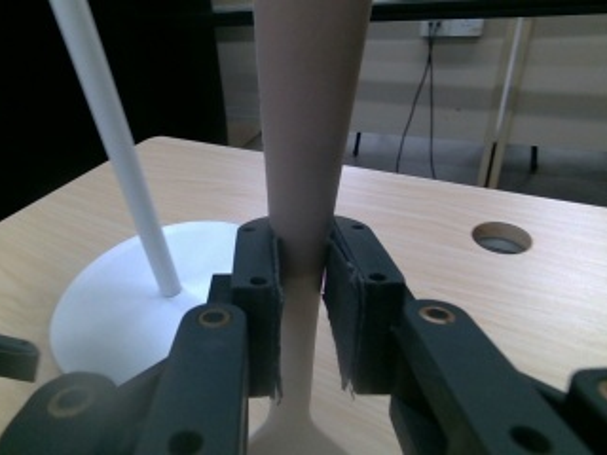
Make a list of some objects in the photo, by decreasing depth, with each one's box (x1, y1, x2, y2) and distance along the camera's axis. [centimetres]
1. white power outlet: [419, 19, 484, 38]; 120.0 cm
2. white round-base stand: [49, 222, 237, 385]; 34.3 cm

